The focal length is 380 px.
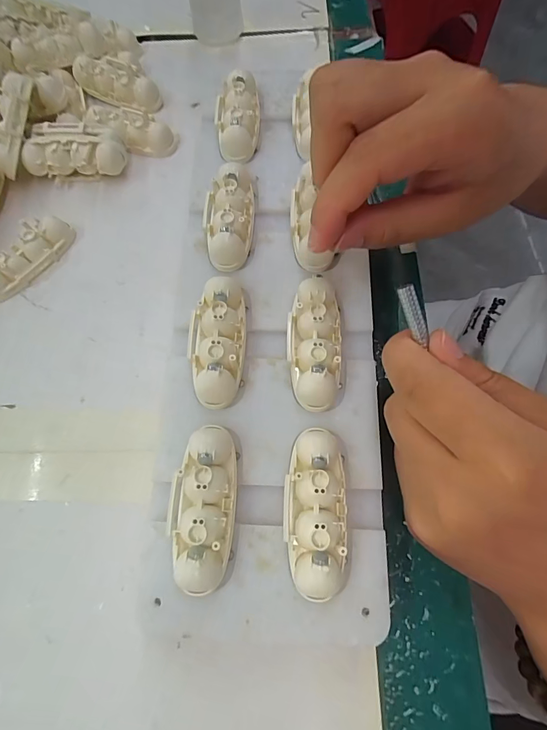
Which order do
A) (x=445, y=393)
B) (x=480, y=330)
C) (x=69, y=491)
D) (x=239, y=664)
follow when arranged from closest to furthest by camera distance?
1. (x=445, y=393)
2. (x=239, y=664)
3. (x=69, y=491)
4. (x=480, y=330)

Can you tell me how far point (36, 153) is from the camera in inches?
9.16

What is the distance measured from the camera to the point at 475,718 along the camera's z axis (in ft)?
0.487

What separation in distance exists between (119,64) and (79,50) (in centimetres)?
3.1

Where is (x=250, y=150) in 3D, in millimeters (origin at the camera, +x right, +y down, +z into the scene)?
(-13, -126, 223)

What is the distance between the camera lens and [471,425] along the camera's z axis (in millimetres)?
120

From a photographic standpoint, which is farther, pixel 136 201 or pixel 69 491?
pixel 136 201

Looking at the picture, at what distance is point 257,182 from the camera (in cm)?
22.0

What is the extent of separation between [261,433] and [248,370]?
32mm

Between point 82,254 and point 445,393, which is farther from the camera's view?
point 82,254

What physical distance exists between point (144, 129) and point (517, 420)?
0.268 meters

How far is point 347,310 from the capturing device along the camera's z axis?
0.191 meters

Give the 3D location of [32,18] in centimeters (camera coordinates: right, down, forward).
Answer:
(-18.3, -26.3, 28.7)

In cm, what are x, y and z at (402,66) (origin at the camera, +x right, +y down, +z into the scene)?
(4.5, -10.4, 13.2)

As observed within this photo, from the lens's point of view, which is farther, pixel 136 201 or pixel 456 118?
pixel 136 201

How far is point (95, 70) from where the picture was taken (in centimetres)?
25.5

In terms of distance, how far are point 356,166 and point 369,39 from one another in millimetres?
236

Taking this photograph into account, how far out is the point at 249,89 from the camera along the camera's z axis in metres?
0.231

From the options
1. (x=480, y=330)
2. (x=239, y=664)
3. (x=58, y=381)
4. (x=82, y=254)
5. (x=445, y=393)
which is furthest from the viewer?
(x=480, y=330)

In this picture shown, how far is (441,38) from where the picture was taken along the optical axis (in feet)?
3.532

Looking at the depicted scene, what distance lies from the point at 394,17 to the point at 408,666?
143.3 centimetres

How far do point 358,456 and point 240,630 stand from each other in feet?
0.270

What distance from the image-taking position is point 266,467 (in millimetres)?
167
